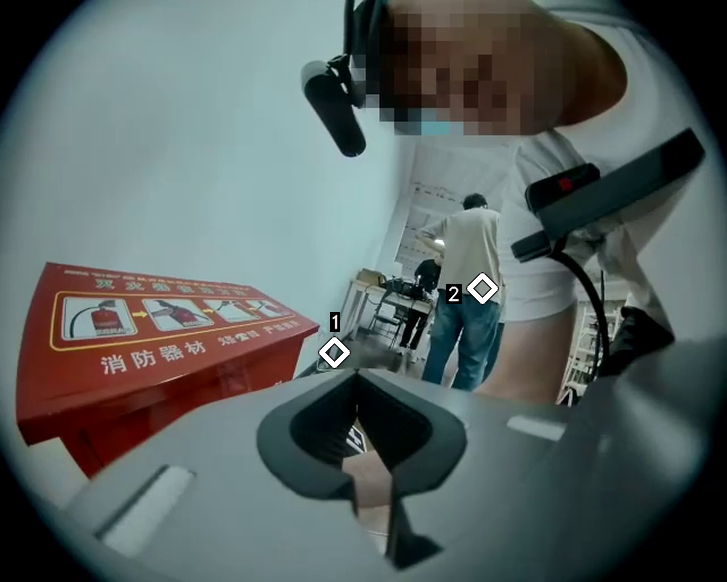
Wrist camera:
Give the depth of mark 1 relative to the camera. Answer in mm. 1387
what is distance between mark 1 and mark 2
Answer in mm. 1179
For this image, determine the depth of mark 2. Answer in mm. 798
